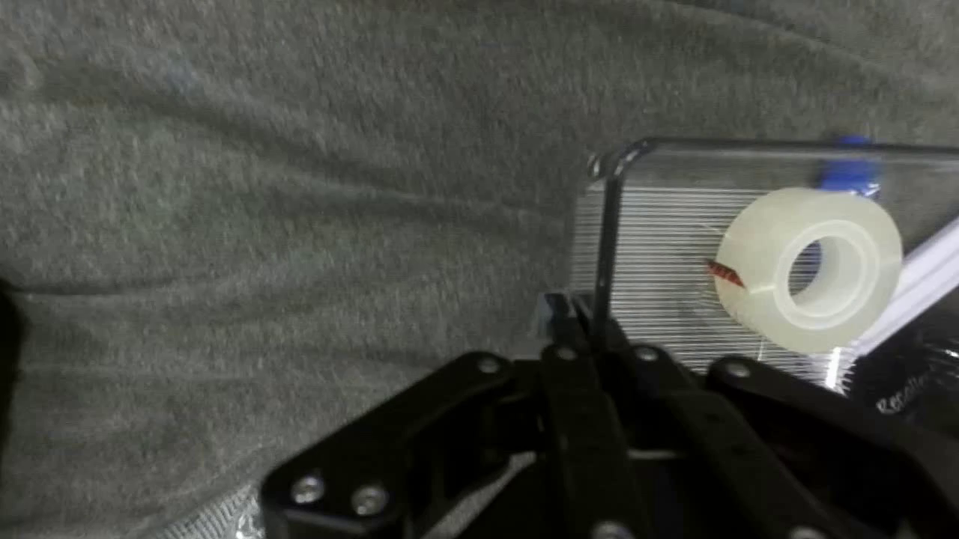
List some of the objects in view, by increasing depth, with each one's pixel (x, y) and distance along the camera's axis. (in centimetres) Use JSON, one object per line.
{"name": "clear tape roll", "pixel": [857, 276], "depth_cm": 20.1}
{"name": "clear ribbed plastic object", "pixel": [679, 201], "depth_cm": 20.2}
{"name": "gray fabric", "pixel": [231, 231], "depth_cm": 22.7}

